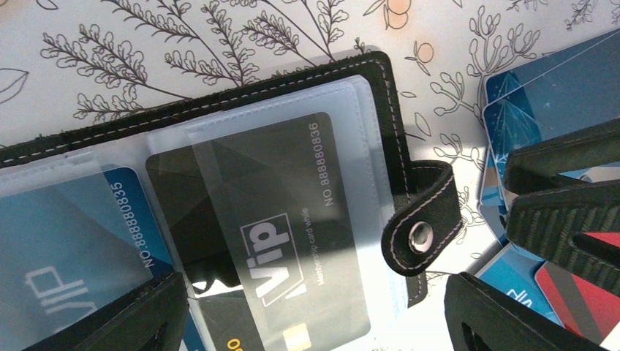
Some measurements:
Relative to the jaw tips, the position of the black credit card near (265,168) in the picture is higher.
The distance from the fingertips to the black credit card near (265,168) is 39 mm.
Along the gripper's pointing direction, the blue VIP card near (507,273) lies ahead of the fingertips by 43 mm.
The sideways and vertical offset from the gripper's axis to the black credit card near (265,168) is 16 mm to the left and 33 mm up.
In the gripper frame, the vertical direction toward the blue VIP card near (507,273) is down.
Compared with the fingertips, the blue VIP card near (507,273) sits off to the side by 89 mm to the right.
